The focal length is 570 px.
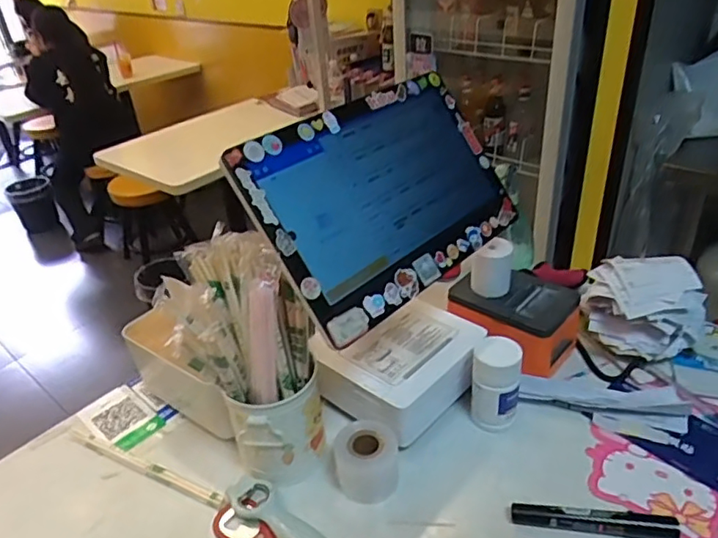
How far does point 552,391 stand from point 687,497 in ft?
0.506

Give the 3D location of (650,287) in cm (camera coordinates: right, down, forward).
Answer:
(33.3, 2.1, 65.6)

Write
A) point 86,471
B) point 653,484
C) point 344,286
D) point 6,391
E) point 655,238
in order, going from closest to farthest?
point 344,286, point 653,484, point 86,471, point 655,238, point 6,391

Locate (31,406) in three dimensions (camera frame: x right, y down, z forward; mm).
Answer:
(-1226, 515, 2135)

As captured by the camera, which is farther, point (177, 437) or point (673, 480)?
point (177, 437)

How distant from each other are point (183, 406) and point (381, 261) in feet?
1.028

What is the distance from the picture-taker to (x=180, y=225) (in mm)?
2842

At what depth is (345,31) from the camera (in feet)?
7.151

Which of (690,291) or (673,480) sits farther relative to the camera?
(690,291)

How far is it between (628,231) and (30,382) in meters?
2.209

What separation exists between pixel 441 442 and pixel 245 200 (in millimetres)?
323

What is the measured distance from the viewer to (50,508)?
571 mm

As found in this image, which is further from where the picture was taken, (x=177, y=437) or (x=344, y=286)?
(x=177, y=437)

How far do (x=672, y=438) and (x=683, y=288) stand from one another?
0.169 meters

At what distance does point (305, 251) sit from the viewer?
0.467m

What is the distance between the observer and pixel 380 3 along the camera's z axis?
88.81 inches

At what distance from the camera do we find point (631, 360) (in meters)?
0.671

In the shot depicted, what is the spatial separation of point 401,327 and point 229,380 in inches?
9.23

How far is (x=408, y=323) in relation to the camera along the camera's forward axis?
0.669 m

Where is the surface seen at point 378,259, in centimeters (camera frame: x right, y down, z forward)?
(1.7, -0.9, 50.2)

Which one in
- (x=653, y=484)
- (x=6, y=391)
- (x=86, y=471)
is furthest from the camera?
(x=6, y=391)

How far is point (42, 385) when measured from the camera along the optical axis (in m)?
2.181

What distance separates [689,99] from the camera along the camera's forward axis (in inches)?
60.86
